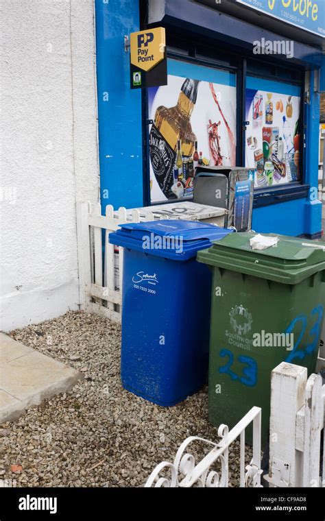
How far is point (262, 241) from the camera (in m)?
2.990
